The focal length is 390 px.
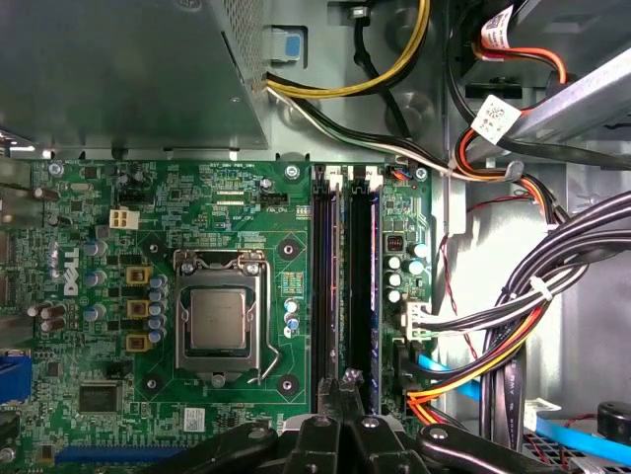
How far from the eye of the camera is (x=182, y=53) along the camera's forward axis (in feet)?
0.385

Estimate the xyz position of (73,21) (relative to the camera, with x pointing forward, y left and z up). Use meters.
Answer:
(0.100, 0.062, 0.057)

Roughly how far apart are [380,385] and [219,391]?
0.089m

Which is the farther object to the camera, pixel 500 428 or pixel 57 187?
pixel 57 187

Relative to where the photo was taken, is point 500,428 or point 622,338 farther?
point 622,338

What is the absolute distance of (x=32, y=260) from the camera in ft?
0.713

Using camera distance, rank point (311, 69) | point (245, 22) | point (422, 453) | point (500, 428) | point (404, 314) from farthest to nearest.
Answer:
1. point (311, 69)
2. point (404, 314)
3. point (500, 428)
4. point (245, 22)
5. point (422, 453)

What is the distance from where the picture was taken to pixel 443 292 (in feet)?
0.753

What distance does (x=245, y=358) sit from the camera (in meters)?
0.212

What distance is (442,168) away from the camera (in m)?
0.209

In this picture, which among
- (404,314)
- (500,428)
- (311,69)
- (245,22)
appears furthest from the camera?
(311,69)

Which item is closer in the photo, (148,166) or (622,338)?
(148,166)

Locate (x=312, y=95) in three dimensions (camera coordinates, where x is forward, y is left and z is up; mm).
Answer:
(197, 1, 74)

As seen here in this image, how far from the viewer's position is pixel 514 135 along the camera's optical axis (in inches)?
5.98

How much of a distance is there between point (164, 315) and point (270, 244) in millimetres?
71

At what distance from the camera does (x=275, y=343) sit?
0.217 meters

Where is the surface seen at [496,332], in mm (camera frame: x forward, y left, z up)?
(176, -83, -41)

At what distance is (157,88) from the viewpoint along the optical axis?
14.3 centimetres

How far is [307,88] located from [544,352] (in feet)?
0.683

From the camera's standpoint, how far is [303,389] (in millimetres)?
217

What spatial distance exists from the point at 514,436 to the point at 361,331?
0.084 m

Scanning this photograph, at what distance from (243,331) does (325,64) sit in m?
0.162

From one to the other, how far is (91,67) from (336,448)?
0.135m
